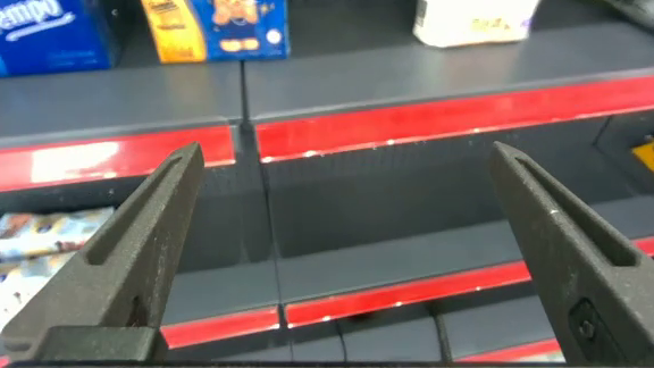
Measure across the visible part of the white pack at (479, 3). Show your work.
Real span: about 15.3 cm
Endpoints: (418, 3), (538, 3)
Span in the image = 538 - 418 = 120 px
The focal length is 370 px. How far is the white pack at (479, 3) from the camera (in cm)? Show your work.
Depth = focal length * real span / span in the image = 370 * 15.3 / 120 = 47.2 cm
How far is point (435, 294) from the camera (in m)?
0.718
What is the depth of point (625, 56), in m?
0.471
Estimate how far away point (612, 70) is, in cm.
43.9
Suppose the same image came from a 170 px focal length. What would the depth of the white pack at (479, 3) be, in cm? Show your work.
Depth = focal length * real span / span in the image = 170 * 15.3 / 120 = 21.7 cm
